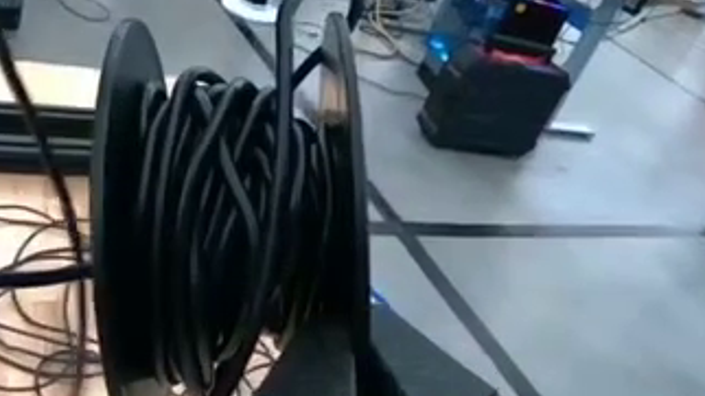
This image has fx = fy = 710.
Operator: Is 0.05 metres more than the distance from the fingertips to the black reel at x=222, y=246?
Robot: Yes.
